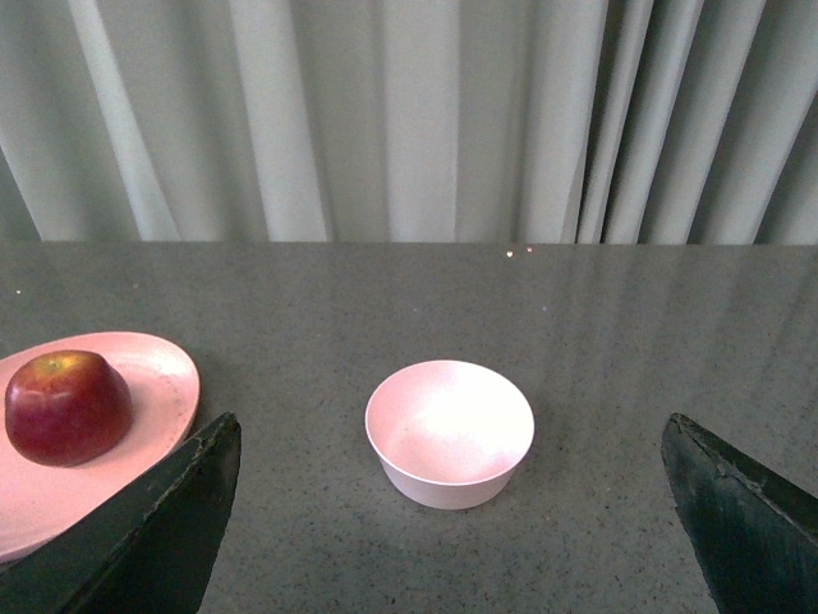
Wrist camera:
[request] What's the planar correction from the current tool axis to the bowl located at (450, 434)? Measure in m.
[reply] Right: 0.025 m, then down: 0.231 m
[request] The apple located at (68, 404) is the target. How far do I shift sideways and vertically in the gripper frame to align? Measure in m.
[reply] Left: 0.258 m, then down: 0.173 m
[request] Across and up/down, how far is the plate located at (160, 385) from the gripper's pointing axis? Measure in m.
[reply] Left: 0.239 m, then down: 0.222 m
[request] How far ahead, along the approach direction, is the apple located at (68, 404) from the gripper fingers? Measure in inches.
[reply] About 8.2 in
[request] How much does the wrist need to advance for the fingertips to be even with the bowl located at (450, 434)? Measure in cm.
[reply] About 24.2 cm
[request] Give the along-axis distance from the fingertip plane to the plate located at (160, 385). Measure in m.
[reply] About 0.294 m
